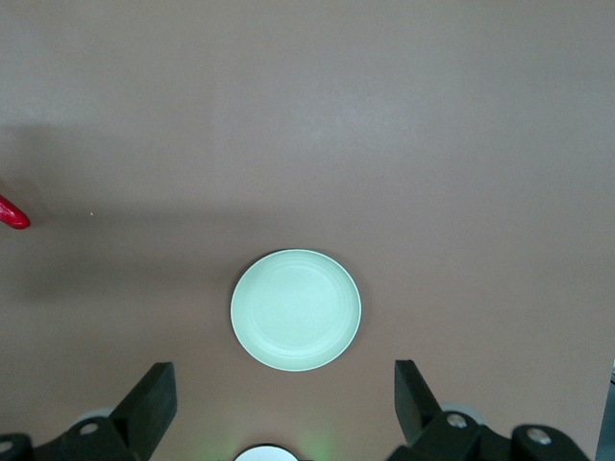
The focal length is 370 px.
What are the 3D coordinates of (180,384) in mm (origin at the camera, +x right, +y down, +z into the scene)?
(-241, 284, 687)

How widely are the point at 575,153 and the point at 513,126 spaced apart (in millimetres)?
121

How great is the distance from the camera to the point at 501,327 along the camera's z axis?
0.689m

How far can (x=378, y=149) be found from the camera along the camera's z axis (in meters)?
0.614

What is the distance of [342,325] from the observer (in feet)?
2.175

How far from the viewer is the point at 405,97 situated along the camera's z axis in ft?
1.965

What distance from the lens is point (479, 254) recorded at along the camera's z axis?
0.658 meters

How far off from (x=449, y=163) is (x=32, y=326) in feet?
2.556

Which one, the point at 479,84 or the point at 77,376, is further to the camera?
the point at 77,376

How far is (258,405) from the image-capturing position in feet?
2.306

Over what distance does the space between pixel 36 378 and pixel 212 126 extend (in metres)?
0.561

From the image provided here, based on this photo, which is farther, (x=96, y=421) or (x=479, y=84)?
(x=479, y=84)

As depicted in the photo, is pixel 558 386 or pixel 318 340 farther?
pixel 558 386

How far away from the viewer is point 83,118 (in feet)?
1.923

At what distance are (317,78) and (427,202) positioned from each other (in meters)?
0.274

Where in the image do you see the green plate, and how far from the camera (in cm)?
(295, 309), 65.8 cm

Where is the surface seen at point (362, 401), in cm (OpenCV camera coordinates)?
(10.1, 32.6, 71.0)

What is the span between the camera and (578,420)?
739 millimetres
